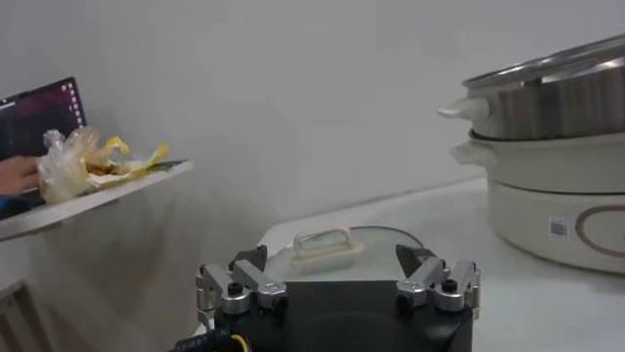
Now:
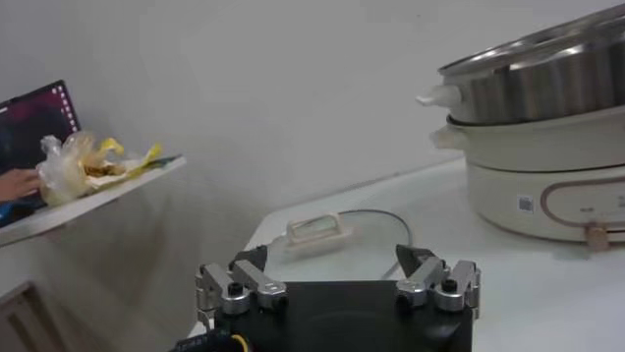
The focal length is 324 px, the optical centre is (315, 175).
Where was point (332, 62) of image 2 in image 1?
[348, 73]
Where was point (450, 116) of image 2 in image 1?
[473, 130]
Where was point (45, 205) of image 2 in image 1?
[43, 202]
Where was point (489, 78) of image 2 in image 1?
[520, 90]
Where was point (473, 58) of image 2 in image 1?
[499, 73]
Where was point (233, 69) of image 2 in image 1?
[246, 75]
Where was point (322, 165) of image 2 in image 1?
[332, 178]
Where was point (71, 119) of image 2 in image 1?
[78, 117]
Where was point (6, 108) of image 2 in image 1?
[13, 103]
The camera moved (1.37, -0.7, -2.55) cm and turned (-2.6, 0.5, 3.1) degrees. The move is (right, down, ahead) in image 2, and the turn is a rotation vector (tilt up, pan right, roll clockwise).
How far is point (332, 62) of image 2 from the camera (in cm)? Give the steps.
In image 1: (348, 73)
Lens distortion: small
Without the rotation = (348, 73) rotated by (2.6, -0.5, -3.1) degrees = (340, 55)
Parallax in x = 340 - 332 = 8 px, too small to triangulate
Depth by eye: about 72.1 cm
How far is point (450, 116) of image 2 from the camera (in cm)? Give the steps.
In image 1: (473, 130)
Lens distortion: small
Without the rotation = (473, 130) rotated by (2.6, -0.5, -3.1) degrees = (468, 107)
Parallax in x = 468 - 450 = 18 px
Pixels from centre = 468 - 315 = 153 px
Depth = (focal length * move right - pixels from centre * move ahead) / parallax = (324 * 1.37 - 153 * (-2.55)) / 18 = (443.88 - (-390.15)) / 18 = 834.03 / 18 = 46.3 cm
